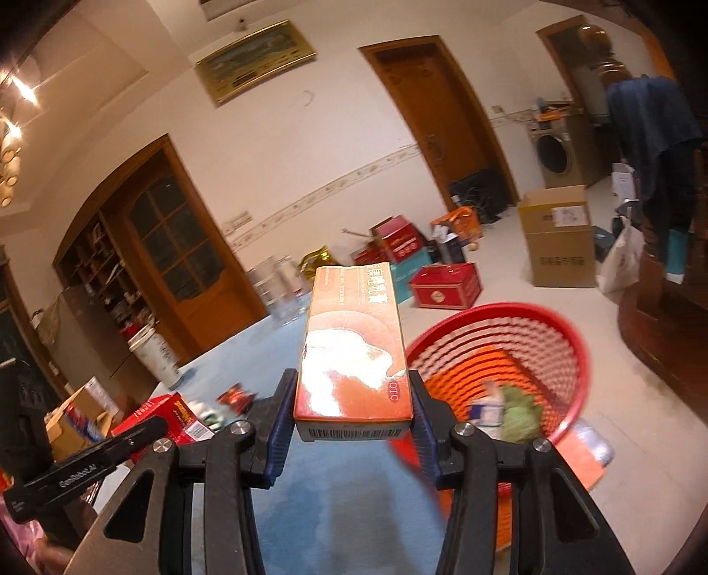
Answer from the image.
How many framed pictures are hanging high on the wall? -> There is one framed picture.
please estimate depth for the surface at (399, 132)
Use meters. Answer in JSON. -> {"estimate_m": 2.03}
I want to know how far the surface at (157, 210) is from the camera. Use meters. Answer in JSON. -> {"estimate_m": 2.06}
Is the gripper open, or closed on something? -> Closed on a box
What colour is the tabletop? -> Light blue
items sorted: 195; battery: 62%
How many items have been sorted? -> 195 items
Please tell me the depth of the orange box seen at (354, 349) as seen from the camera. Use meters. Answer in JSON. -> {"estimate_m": 0.12}
